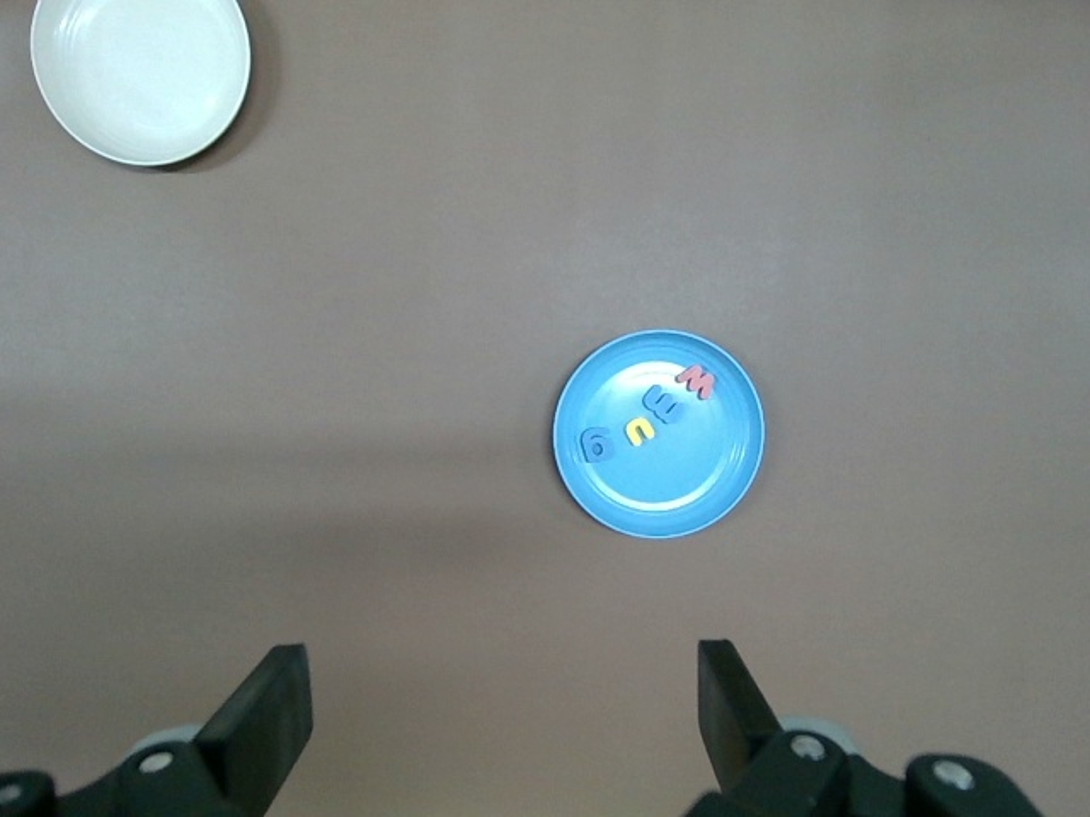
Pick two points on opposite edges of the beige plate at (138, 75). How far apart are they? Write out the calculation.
Actual size ≈ 18.7 cm
Edges: (38, 84), (247, 84)
Size in the image = 247 − 38 = 209 px
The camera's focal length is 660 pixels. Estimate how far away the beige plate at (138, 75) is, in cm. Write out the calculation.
Depth = focal length × actual size ÷ size in the image = 660 × 18.7 ÷ 209 = 59.1 cm
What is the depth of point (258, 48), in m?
0.612
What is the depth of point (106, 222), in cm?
62.6
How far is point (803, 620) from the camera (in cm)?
65.0
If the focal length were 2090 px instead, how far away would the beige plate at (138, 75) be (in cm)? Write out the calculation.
Depth = focal length × actual size ÷ size in the image = 2090 × 18.7 ÷ 209 = 187.0 cm
